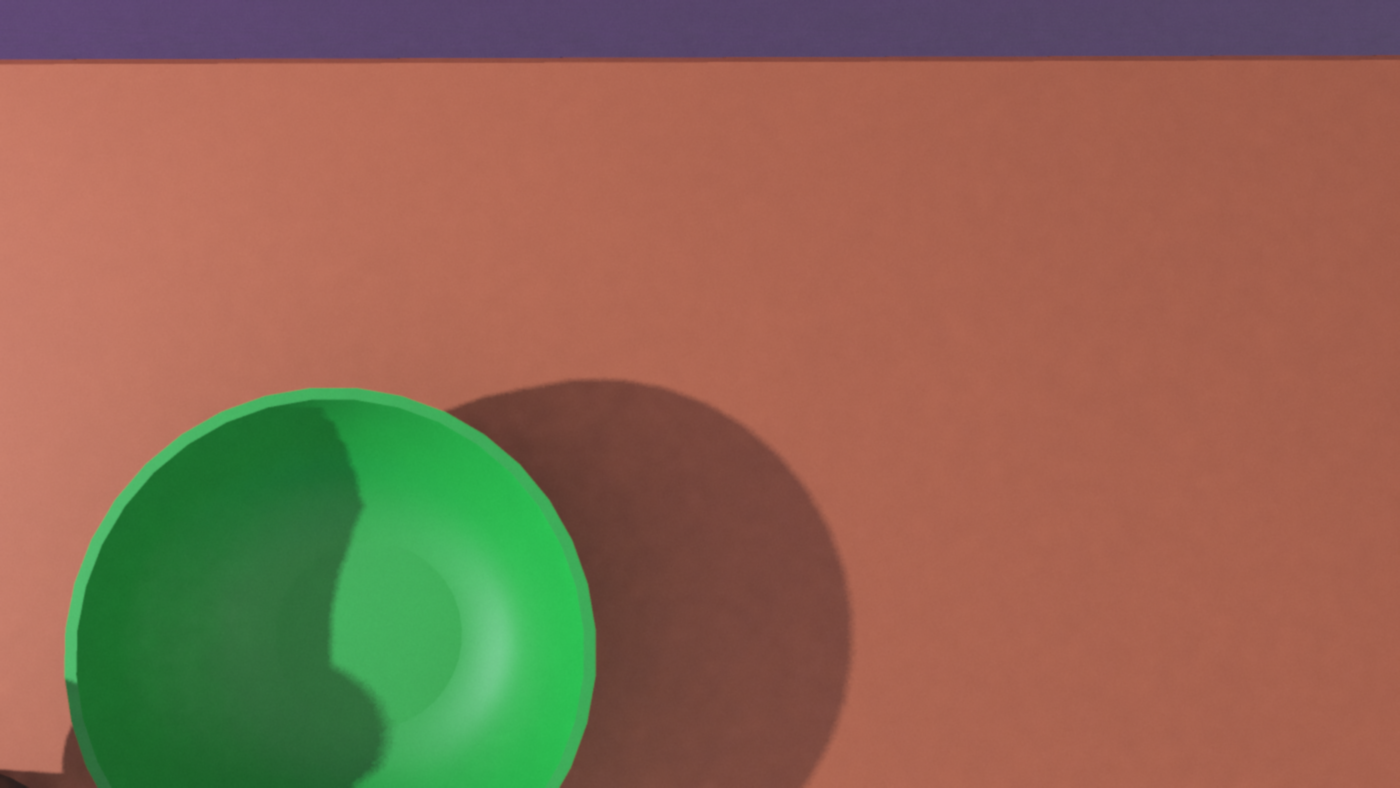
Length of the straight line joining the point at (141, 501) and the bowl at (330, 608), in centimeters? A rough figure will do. 6 cm
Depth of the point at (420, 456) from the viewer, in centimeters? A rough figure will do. 43 cm
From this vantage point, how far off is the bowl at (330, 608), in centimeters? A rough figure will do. 44 cm
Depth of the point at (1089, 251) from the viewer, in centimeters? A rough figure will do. 45 cm
